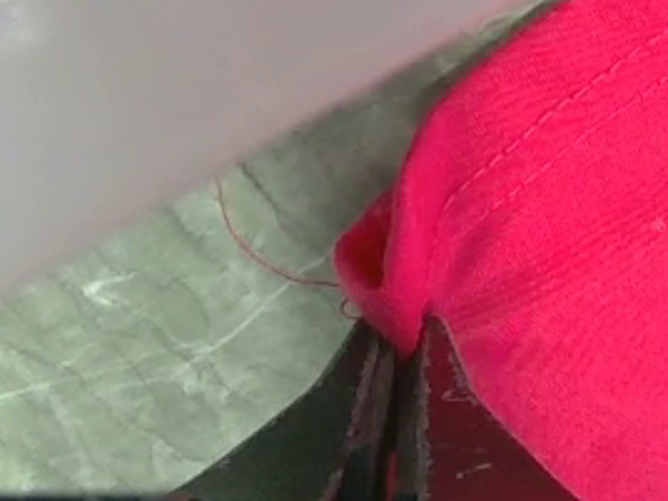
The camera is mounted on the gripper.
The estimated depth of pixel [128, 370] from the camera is 159 mm.
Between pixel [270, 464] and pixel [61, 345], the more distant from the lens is pixel [61, 345].
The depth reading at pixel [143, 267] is 152 mm.
